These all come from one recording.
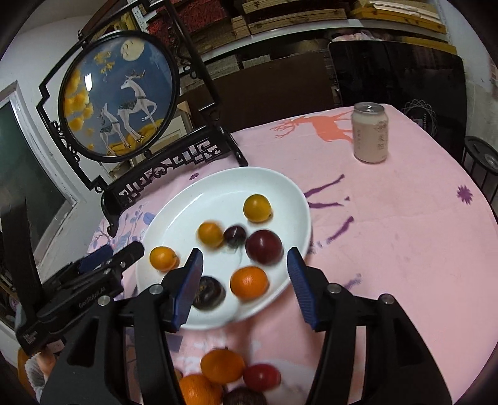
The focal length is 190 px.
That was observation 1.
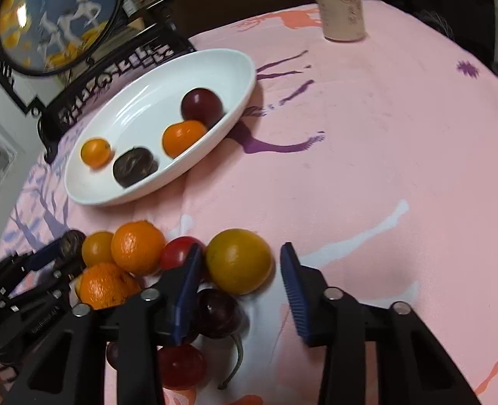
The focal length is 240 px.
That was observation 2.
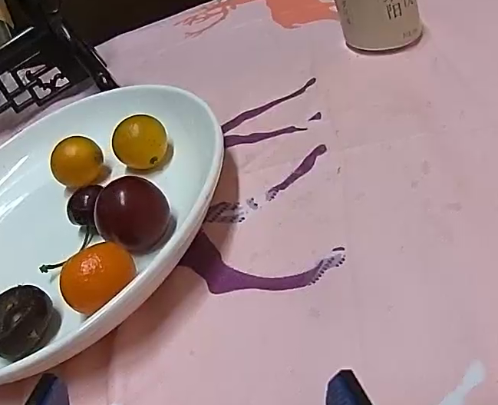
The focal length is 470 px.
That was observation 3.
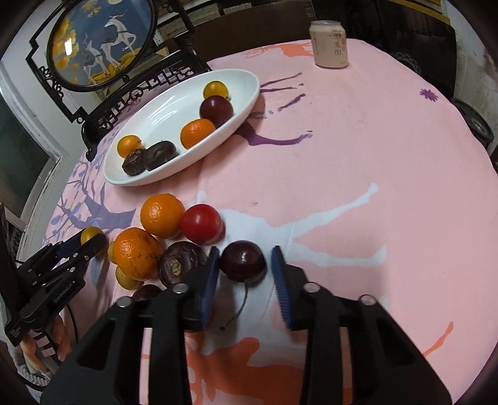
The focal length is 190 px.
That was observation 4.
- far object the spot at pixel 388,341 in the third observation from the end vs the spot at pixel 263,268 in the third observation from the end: the spot at pixel 263,268 in the third observation from the end
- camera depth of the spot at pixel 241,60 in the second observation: 23.3 cm
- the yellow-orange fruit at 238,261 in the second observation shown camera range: 11.5 cm
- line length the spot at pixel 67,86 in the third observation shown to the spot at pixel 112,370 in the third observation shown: 37.1 cm
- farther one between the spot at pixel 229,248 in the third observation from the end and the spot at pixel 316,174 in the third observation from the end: the spot at pixel 316,174 in the third observation from the end
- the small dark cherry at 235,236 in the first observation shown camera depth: 23.1 cm
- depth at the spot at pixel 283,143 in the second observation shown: 18.6 cm
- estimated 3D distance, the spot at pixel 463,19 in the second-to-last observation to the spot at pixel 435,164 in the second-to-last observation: 19.1 cm
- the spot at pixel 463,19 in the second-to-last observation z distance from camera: 34.9 cm
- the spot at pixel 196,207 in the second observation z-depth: 17.8 cm
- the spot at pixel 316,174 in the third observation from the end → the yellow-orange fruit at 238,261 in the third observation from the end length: 8.5 cm
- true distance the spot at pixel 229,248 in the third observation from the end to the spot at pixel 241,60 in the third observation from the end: 21.5 cm
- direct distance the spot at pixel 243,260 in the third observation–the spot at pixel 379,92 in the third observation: 15.5 cm
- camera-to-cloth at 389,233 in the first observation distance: 17.9 cm
